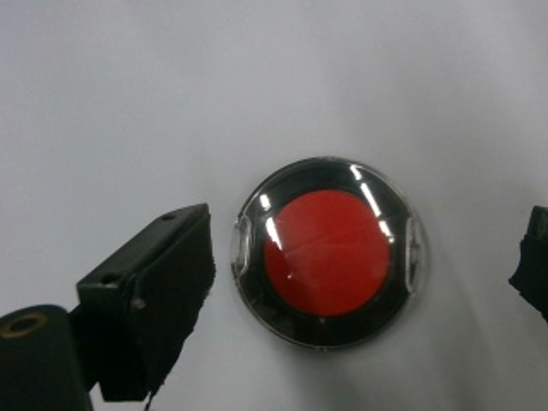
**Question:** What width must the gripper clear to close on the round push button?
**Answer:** 5.8 centimeters

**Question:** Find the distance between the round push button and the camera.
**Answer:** 11.9 centimeters

